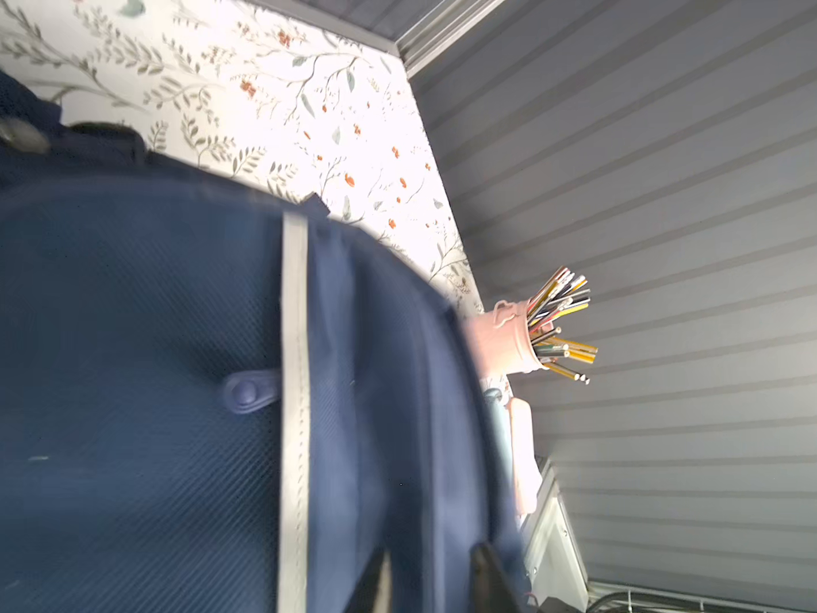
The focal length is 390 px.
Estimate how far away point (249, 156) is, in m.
0.358
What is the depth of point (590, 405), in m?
0.684
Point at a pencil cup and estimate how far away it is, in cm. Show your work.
Position in the image: (495, 332)
Opposite edges: (493, 309), (509, 373)
Size in the image = sqrt((509 - 493)**2 + (373 - 309)**2) = 66 px
Actual size ~ 8.6 cm
Depth = focal length * actual size / size in the image = 390 * 8.6 / 66 = 50.8 cm
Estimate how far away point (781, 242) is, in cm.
48.7
